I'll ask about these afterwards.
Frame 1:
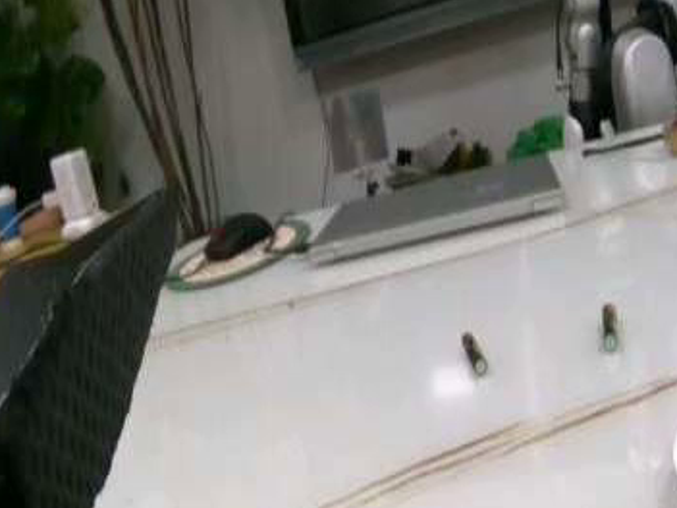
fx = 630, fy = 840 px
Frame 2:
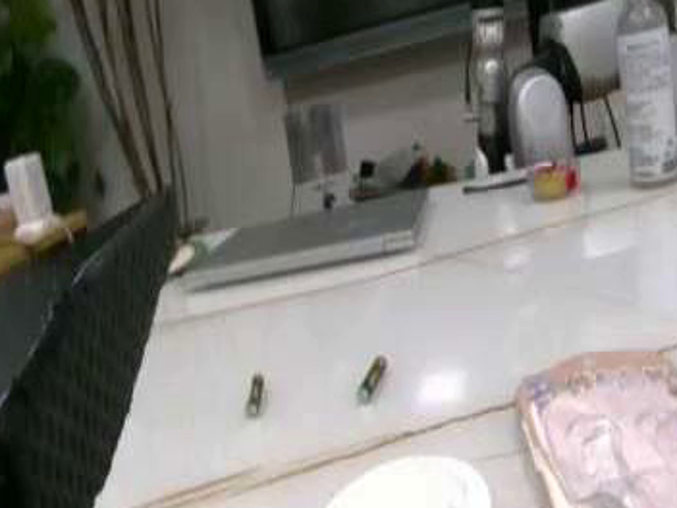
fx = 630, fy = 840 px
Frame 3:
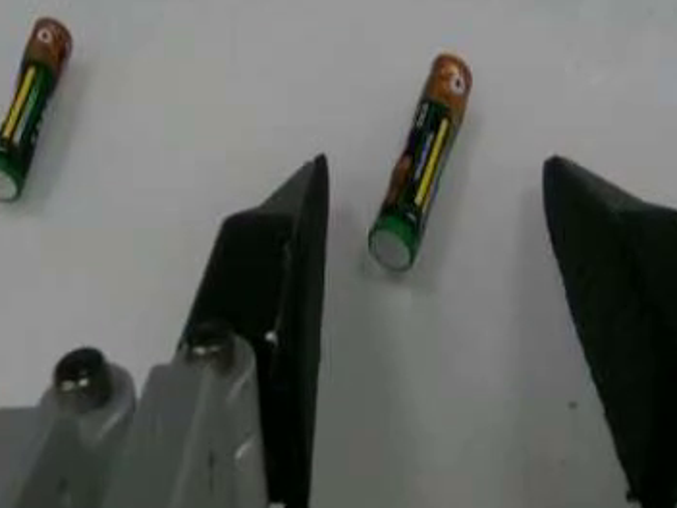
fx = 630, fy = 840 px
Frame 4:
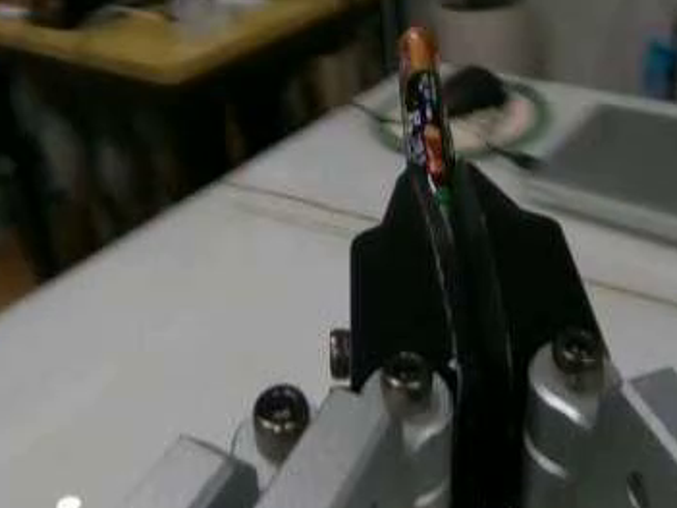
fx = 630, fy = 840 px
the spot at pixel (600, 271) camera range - 49 centimetres.
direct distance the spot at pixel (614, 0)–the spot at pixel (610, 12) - 3 centimetres.
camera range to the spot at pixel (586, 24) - 230 centimetres.
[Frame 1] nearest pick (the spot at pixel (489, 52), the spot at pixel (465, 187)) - The spot at pixel (465, 187).
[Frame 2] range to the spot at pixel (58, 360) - 8 centimetres.
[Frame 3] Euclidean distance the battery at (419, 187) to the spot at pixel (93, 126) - 9 centimetres.
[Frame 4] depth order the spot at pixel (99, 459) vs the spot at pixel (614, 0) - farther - The spot at pixel (614, 0).
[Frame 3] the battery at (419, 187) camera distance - 12 centimetres.
